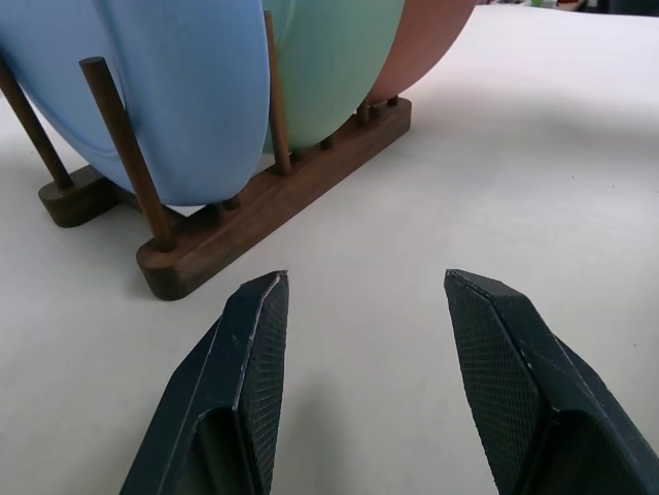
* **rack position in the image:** column 279, row 197
